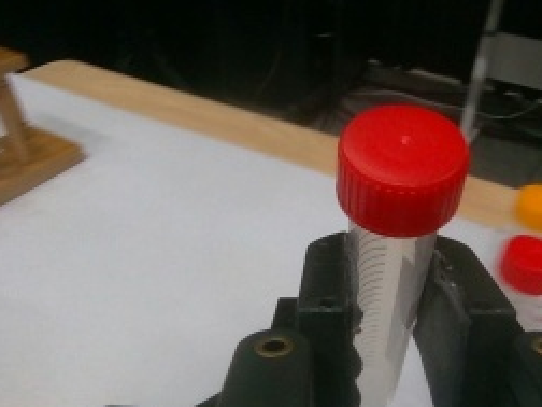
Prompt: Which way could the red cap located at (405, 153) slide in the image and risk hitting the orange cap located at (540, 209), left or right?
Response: right

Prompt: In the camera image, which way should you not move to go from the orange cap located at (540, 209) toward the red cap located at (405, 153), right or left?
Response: right

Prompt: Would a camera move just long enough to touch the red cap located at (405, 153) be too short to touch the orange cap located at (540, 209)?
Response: yes

